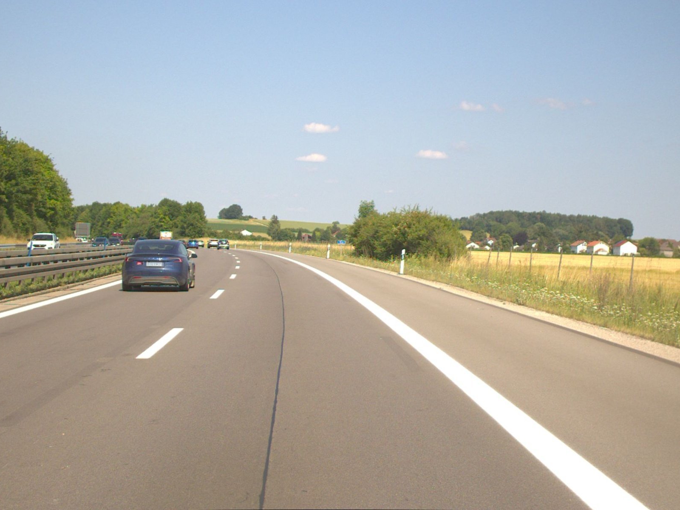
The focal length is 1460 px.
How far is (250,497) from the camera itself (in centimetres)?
850

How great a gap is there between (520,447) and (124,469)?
2895 millimetres

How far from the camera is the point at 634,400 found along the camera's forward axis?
1364 cm

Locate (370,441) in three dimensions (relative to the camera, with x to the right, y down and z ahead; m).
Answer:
(0.23, 1.36, 10.74)

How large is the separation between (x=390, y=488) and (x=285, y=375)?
23.0 feet

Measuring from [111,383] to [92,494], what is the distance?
6393 millimetres

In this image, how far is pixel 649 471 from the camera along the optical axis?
31.2 feet

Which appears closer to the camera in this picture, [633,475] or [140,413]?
[633,475]

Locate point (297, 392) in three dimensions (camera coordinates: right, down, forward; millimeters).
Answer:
(-407, 1323, 14053)

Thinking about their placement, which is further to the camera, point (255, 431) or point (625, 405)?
point (625, 405)

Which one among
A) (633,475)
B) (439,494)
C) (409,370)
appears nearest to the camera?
(439,494)

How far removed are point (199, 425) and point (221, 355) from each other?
22.9ft

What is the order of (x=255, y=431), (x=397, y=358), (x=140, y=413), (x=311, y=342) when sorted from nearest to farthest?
(x=255, y=431)
(x=140, y=413)
(x=397, y=358)
(x=311, y=342)

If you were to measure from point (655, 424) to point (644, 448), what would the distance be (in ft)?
4.73

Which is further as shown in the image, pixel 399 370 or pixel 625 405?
pixel 399 370

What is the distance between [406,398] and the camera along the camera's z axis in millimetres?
13615

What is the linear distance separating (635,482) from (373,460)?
1784mm

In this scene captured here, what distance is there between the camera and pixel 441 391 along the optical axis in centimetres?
1419

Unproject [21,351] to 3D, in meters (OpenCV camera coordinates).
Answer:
(-4.09, 1.23, 18.61)

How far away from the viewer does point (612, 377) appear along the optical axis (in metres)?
15.8

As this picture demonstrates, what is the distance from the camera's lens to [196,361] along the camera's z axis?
1759cm

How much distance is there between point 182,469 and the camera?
948cm

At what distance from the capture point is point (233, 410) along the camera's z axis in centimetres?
1251
